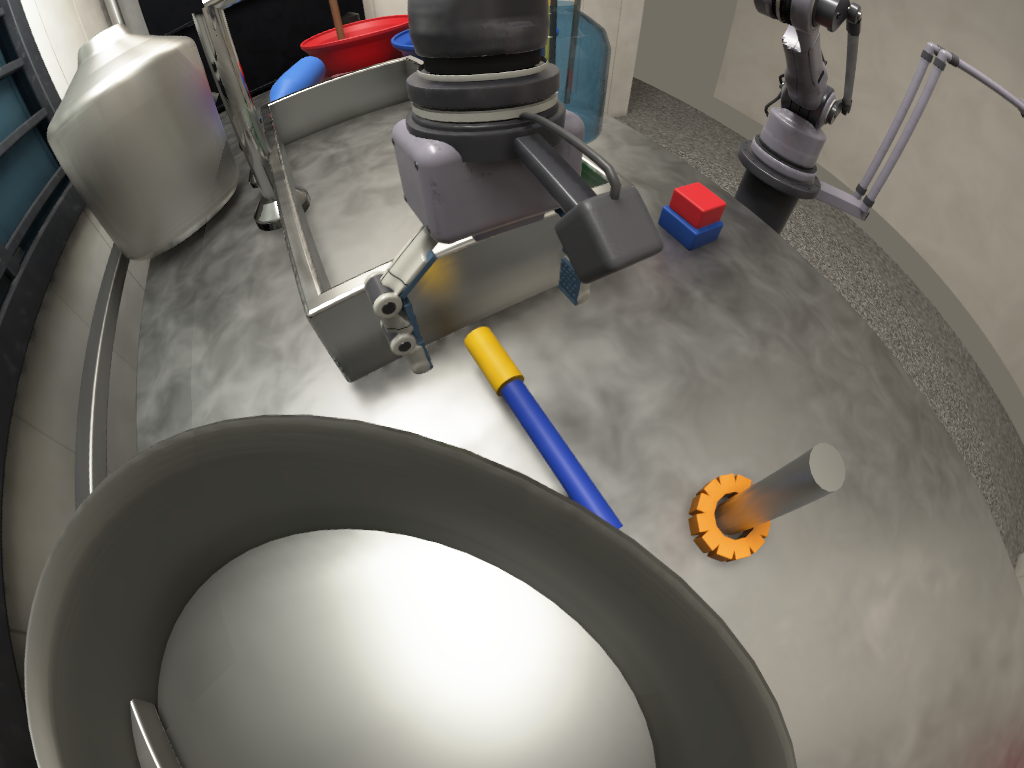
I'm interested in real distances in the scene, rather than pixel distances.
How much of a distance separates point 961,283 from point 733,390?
11.514 feet

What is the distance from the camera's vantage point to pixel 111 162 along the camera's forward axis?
0.976ft

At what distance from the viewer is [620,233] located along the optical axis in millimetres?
113

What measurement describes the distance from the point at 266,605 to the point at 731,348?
19.21 inches

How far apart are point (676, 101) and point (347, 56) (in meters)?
3.118

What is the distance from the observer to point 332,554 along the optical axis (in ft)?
0.900

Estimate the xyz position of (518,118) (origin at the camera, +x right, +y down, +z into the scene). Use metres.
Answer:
(0.002, -0.099, 0.131)

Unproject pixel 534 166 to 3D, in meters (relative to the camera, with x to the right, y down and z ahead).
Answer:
(0.008, -0.077, 0.131)

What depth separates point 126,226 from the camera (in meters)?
0.382

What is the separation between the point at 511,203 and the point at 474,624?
264 millimetres

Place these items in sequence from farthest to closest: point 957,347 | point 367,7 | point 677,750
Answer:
point 957,347 > point 367,7 > point 677,750

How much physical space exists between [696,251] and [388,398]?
0.392 m

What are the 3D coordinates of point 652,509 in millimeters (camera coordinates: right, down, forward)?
(112, 100, 301)

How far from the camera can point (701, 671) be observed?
5.68 inches

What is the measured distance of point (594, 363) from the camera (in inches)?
14.49

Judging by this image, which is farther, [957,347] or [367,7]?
[957,347]

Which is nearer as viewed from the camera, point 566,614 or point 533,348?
point 566,614

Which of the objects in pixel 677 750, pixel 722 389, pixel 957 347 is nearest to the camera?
pixel 677 750

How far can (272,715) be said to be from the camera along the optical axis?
0.666 feet

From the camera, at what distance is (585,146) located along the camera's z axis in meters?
0.110

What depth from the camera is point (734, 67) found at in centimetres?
253.0

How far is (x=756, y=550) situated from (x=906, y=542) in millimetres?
226

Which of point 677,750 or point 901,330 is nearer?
point 677,750
